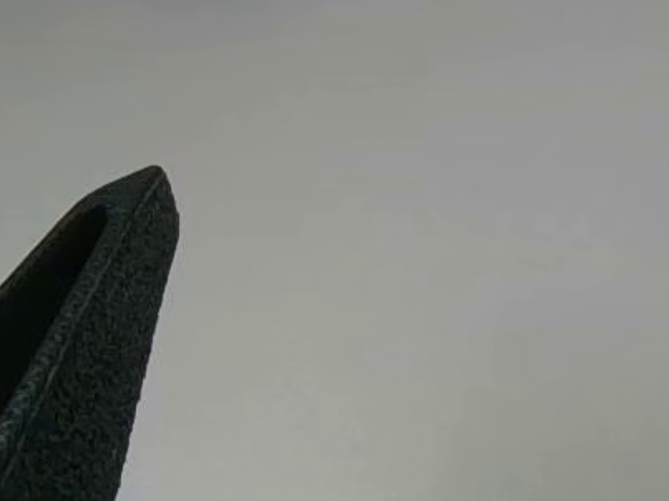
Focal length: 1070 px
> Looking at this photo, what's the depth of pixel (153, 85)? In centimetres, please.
roughly 42 cm
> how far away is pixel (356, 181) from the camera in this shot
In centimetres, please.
roughly 35 cm
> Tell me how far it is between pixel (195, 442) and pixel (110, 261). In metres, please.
roughly 0.18 m
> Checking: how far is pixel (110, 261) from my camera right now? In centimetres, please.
roughly 11 cm
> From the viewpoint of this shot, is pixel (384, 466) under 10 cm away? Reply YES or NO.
NO
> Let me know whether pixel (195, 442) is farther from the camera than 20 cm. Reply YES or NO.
YES
